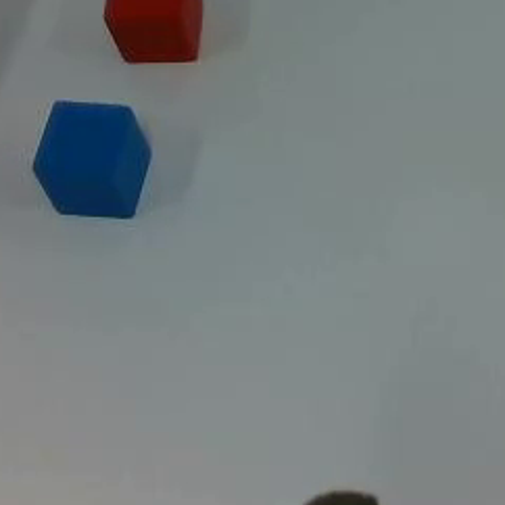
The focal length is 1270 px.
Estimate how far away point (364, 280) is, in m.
0.444
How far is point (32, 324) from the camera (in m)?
0.443
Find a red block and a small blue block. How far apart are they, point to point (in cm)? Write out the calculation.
Red block: at (155, 5), depth ≈ 47.8 cm
Small blue block: at (90, 165), depth ≈ 44.1 cm
Gap in the image plane ≈ 6.4 cm
Depth gap = 47.8 - 44.1 = 3.7 cm
Total distance = sqrt(gap in the image plane^2 + depth gap^2) = sqrt(6.4^2 + 3.7^2) = 7.4 cm
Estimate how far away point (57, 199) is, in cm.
45.6
